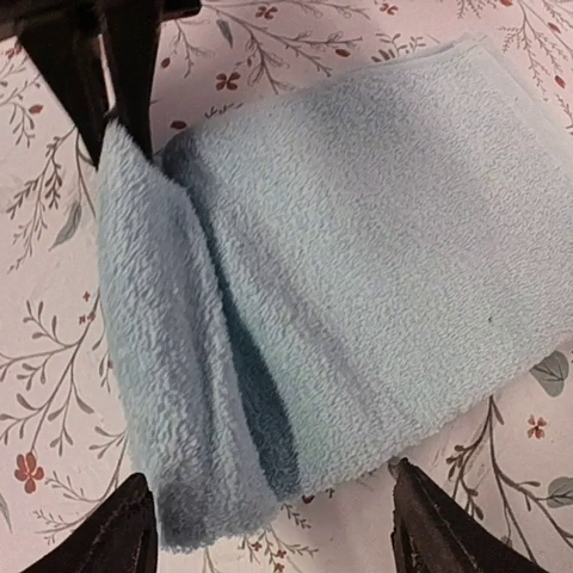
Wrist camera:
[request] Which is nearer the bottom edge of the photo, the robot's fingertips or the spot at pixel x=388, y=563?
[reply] the spot at pixel x=388, y=563
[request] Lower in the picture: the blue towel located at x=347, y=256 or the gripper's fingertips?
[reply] the gripper's fingertips
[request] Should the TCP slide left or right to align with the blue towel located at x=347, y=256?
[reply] right
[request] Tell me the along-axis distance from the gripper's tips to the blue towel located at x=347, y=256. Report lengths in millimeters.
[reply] 76
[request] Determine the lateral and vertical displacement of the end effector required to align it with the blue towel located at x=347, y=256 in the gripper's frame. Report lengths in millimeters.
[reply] right 28, up 33
